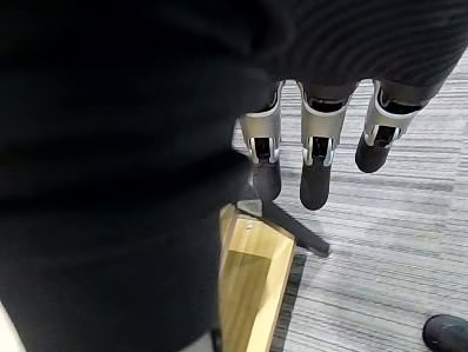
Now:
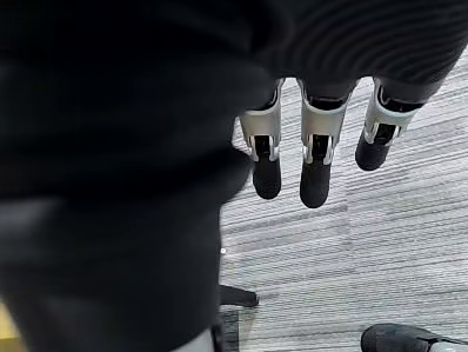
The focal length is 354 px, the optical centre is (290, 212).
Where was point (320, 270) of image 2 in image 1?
[401, 243]
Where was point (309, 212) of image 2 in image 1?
[408, 182]
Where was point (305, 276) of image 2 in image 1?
[383, 244]
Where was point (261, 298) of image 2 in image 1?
[333, 252]
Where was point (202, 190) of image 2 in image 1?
on the gripper
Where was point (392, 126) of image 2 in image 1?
on the gripper
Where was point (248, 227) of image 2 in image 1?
[337, 179]
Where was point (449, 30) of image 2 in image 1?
on the gripper
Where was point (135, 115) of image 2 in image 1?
on the gripper
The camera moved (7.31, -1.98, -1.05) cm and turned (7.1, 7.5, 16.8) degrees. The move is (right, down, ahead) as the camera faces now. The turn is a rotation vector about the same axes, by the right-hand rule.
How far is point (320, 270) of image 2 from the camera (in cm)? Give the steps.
Same point in image 1: (401, 243)
Lens distortion: small
Without the rotation = (401, 243) rotated by (-7.1, -7.5, -16.8) degrees = (364, 259)
Shift in x = 364 − 320 = 44 px
Pixels from centre = 364 − 290 = 74 px
Depth = (focal length × move right − pixels from centre × move ahead) ÷ shift = (354 × 7.31 − 74 × (-1.05)) ÷ 44 = (2587.74 − (-77.7)) ÷ 44 = 2665.44 ÷ 44 = 60.6 cm
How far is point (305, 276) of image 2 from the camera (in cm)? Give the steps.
Same point in image 1: (383, 244)
Lens distortion: small
Without the rotation = (383, 244) rotated by (-7.1, -7.5, -16.8) degrees = (348, 265)
Shift in x = 348 − 305 = 43 px
Pixels from centre = 348 − 290 = 58 px
Depth = (focal length × move right − pixels from centre × move ahead) ÷ shift = (354 × 7.31 − 58 × (-1.05)) ÷ 43 = (2587.74 − (-60.9)) ÷ 43 = 2648.64 ÷ 43 = 61.6 cm
